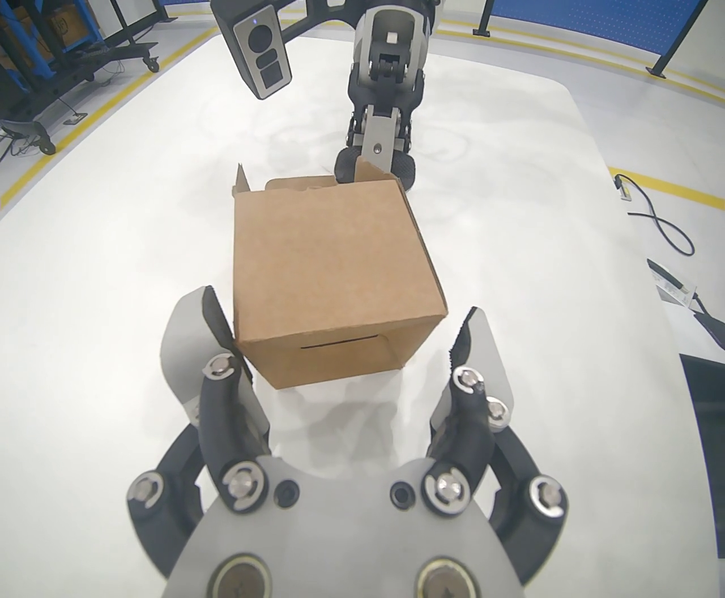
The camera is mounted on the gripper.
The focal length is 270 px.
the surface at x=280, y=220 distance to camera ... 124 mm
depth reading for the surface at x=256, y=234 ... 120 mm
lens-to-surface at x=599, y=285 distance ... 213 mm
